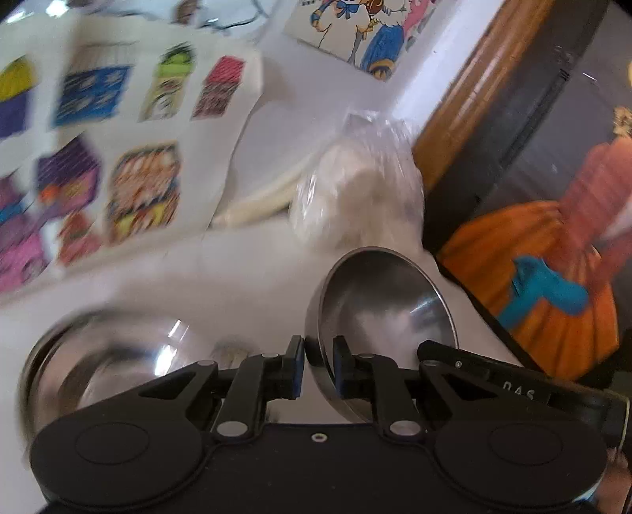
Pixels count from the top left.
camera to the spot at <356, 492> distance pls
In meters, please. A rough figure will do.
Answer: 0.04 meters.
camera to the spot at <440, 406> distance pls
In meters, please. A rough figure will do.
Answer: 0.07 meters.
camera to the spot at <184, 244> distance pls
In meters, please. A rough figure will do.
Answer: 0.30 meters.
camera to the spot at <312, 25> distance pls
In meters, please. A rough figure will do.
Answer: 0.22 meters.
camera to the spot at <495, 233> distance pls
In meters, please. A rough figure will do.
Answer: 0.65 meters.
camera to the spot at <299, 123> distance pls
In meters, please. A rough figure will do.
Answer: 0.33 meters.
